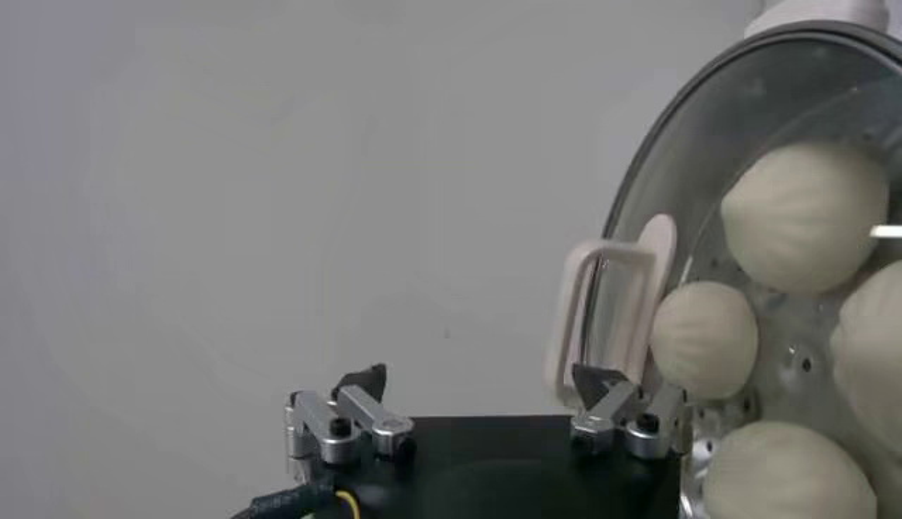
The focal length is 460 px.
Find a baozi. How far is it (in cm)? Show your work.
Position in the image: (804, 206)
Opposite edges: (804, 143), (804, 292)
Apparent span = 292 − 143 = 149 px
Actual span ≈ 7.3 cm
Distance from the camera = focal length × actual span ÷ apparent span = 460 × 7.3 ÷ 149 = 22.5 cm
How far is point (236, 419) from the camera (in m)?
0.581
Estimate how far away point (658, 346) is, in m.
0.305
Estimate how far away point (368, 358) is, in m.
0.576
